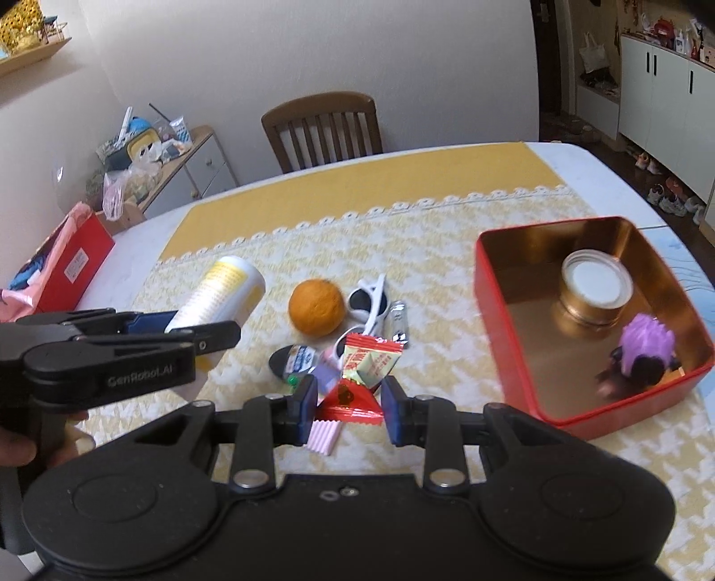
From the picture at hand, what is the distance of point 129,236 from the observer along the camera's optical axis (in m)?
0.649

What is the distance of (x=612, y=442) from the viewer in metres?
0.180

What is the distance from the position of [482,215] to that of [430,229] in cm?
7.2

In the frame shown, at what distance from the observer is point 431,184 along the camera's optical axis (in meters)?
0.455

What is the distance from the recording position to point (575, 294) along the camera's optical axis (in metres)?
0.245

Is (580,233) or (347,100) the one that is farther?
(347,100)

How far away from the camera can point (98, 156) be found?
0.799m

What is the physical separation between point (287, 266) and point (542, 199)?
0.353 meters

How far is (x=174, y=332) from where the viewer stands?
0.482 feet

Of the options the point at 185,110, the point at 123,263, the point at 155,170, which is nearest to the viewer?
the point at 123,263

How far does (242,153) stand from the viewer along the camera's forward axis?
3.853 feet

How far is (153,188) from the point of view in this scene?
758mm

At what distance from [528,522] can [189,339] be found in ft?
0.501

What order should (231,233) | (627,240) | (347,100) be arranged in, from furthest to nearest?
1. (347,100)
2. (231,233)
3. (627,240)

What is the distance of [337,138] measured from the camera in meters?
1.077

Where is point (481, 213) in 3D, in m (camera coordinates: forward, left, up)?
(0.387, -0.165, 0.116)

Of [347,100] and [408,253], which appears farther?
[347,100]

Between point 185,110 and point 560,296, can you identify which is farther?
point 185,110

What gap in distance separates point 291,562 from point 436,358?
25.2 cm

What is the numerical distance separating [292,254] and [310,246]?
0.025 metres

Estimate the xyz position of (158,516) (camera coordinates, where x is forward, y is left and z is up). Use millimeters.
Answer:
(40, 32, -35)

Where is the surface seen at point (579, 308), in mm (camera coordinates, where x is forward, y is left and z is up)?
(246, -203, -3)

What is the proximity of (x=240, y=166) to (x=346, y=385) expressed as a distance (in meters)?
1.313
